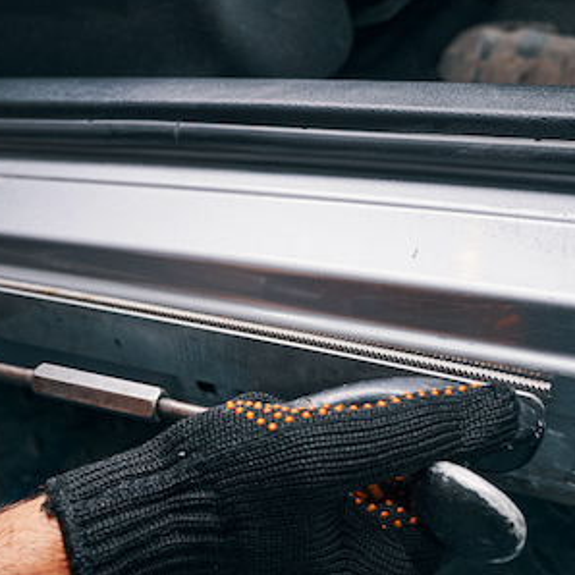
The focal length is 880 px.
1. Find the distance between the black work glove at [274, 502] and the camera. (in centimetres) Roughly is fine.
It's roughly 34 cm from the lens.
